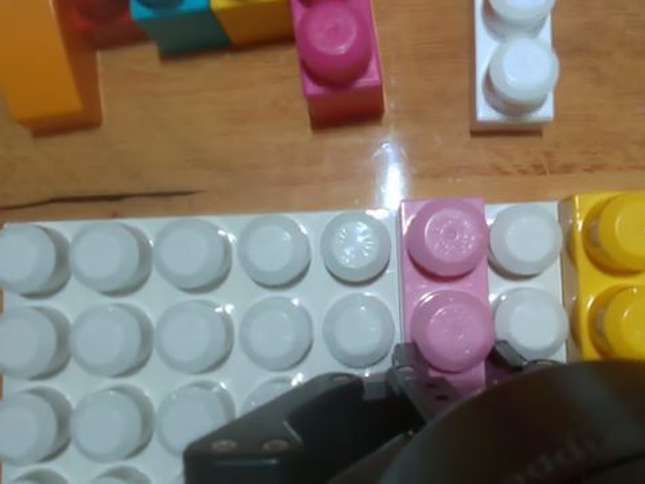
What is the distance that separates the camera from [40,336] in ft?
0.730

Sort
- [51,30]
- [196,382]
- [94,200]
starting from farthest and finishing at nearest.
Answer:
[94,200]
[51,30]
[196,382]

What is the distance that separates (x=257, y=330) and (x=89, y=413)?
0.065 metres

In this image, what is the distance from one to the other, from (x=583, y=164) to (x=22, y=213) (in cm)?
24.7

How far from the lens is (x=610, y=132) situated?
0.257m

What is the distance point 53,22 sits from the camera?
0.251 metres

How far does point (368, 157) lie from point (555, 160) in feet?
0.265

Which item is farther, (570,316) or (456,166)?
(456,166)

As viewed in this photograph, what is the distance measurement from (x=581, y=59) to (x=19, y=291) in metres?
0.246

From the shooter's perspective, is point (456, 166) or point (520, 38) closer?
point (520, 38)

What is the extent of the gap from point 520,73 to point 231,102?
0.125 m

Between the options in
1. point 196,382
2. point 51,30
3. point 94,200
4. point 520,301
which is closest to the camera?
point 520,301

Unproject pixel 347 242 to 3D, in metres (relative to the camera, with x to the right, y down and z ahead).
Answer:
(0.009, 0.000, 0.215)

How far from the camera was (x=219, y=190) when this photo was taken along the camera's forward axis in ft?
0.891

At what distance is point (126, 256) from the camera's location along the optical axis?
228mm

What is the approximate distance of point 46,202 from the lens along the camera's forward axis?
0.278 m

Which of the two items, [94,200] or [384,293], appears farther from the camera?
[94,200]

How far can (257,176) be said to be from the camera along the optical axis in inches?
10.65

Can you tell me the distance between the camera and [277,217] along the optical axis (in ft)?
0.746

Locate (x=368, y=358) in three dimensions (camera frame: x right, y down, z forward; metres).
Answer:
(0.016, 0.041, 0.211)

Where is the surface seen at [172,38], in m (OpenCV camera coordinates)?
(-0.064, -0.087, 0.265)

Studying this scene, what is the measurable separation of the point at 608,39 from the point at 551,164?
6.1cm

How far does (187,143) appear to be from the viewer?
0.275 m
